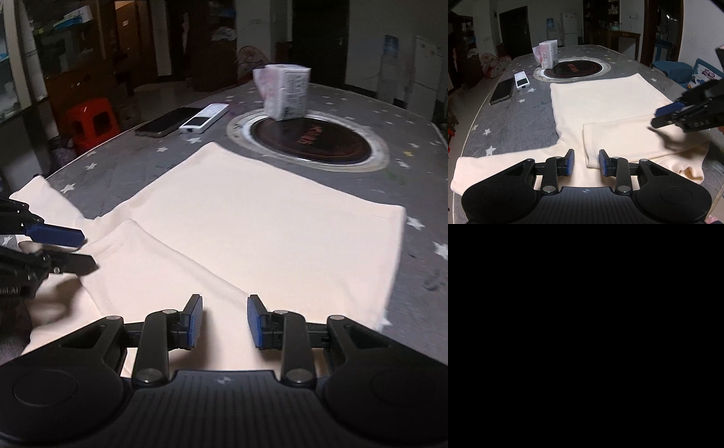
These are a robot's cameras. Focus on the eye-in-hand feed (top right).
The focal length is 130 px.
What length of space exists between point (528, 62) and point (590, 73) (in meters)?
0.432

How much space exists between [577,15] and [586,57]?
4452 millimetres

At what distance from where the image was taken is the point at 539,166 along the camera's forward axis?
0.093m

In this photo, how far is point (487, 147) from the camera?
192 millimetres

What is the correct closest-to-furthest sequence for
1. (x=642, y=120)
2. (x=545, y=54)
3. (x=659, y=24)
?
1. (x=642, y=120)
2. (x=545, y=54)
3. (x=659, y=24)

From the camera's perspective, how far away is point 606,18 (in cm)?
276.6

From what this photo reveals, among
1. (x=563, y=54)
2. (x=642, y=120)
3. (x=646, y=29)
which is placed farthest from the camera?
(x=646, y=29)

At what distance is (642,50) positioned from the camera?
2101 mm

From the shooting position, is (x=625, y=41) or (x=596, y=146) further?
(x=625, y=41)

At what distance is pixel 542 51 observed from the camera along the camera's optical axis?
44.7 cm

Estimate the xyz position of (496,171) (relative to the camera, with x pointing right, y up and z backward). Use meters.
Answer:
(-0.136, -0.075, -0.147)

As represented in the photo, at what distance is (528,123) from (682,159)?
0.944 ft

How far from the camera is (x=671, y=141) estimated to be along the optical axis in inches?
7.28

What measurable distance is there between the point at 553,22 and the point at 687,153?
16.443 ft

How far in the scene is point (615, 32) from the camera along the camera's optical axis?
181.8cm

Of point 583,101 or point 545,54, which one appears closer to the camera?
point 583,101

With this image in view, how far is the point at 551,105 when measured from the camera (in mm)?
282

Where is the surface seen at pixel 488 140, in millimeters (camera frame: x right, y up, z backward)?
(-200, -40, -205)

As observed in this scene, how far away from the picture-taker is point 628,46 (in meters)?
2.424

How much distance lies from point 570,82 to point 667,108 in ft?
0.931

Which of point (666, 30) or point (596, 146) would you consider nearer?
point (596, 146)

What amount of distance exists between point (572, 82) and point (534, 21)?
4.737 m

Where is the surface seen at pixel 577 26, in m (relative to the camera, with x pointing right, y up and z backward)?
(-0.322, 3.340, -3.601)
